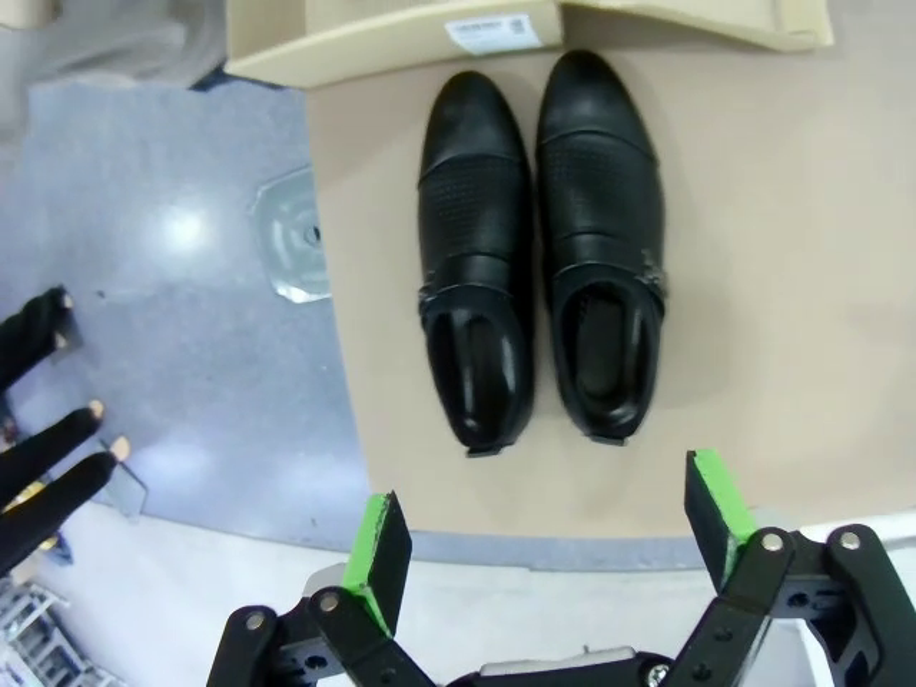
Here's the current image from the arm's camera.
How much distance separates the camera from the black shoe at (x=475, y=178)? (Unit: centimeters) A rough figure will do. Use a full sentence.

In this image, the depth of the black shoe at (x=475, y=178) is roughly 34 cm.

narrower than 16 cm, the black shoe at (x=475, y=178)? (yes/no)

yes

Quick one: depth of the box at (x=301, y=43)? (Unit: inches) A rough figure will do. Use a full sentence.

From where the picture was taken, the box at (x=301, y=43) is about 11 in away.

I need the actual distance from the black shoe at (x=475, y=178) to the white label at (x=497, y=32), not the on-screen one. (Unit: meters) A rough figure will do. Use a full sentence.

The black shoe at (x=475, y=178) and the white label at (x=497, y=32) sit about 0.10 m from each other.

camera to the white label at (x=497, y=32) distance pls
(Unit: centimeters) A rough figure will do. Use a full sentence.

The white label at (x=497, y=32) lies at roughly 29 cm from the camera.

